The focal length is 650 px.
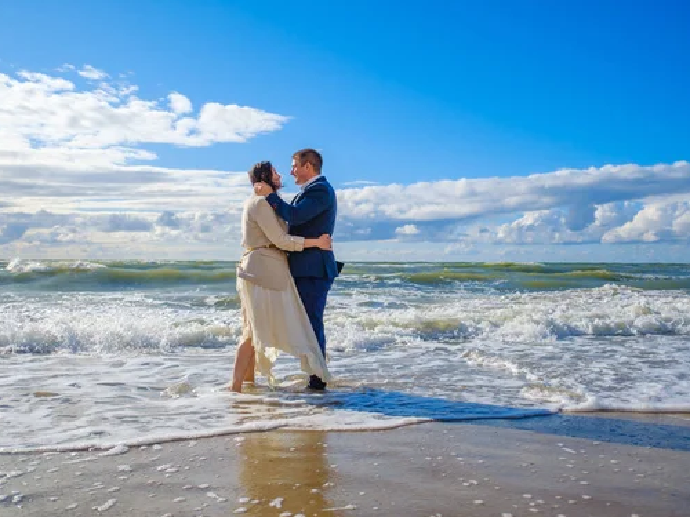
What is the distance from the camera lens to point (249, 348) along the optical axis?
18.6 ft

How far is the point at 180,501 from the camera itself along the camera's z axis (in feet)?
9.98

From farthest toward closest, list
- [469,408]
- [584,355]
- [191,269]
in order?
1. [191,269]
2. [584,355]
3. [469,408]

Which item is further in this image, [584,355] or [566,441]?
[584,355]

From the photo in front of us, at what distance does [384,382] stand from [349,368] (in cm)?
94

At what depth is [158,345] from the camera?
902 cm

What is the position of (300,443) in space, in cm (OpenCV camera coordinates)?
(-28, 116, 407)

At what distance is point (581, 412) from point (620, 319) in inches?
267

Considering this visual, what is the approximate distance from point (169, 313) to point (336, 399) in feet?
25.4

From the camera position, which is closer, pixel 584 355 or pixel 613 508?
pixel 613 508

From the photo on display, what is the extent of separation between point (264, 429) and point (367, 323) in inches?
244

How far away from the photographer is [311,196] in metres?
5.35

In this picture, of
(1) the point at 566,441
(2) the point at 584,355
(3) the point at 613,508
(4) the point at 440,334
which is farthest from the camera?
(4) the point at 440,334

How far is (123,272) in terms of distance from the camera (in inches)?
886

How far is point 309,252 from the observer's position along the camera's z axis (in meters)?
5.47

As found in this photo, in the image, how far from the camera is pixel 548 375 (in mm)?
6714

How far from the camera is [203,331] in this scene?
374 inches

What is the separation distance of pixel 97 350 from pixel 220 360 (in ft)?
6.90

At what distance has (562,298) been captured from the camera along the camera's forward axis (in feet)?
52.4

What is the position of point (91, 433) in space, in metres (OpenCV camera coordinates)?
(-1.69, 1.17, 4.33)

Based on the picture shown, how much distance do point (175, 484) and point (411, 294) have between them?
1436cm

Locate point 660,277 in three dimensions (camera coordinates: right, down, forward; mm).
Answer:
(13794, 848, 28108)

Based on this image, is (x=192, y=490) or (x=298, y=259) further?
(x=298, y=259)
